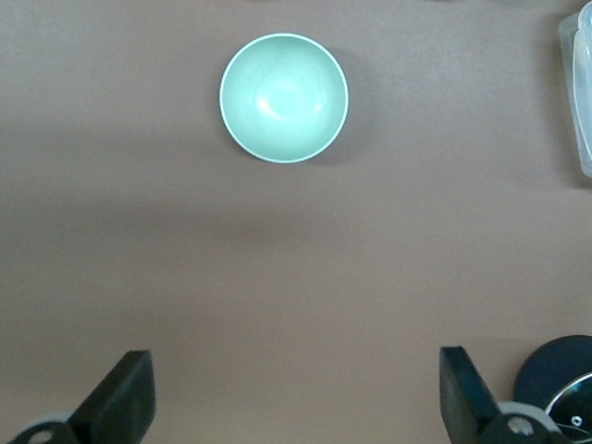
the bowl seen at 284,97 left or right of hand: left
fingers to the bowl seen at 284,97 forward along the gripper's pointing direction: 16.0 inches
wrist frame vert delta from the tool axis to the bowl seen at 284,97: up by 4.1 inches
